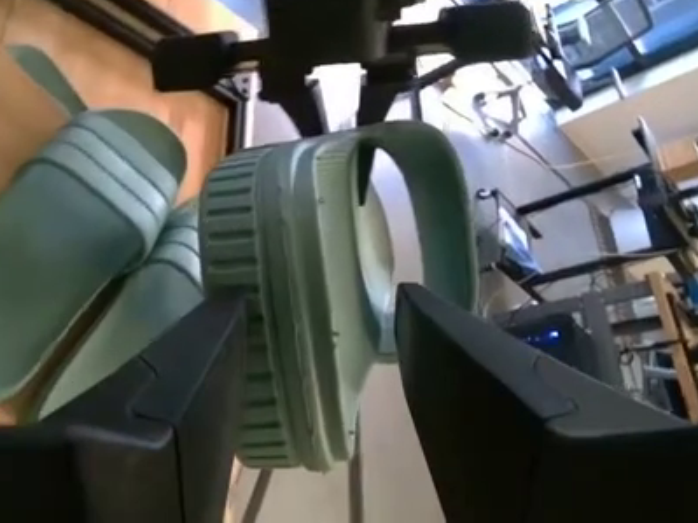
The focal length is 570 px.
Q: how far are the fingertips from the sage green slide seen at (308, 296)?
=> The gap is 0.6 cm.
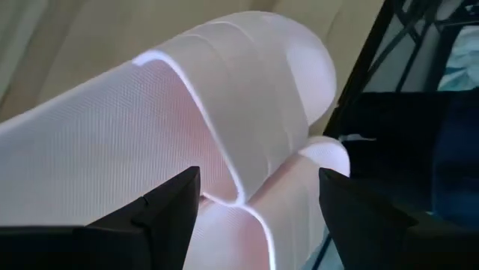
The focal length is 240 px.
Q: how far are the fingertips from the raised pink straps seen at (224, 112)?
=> The gap is 3.5 cm.
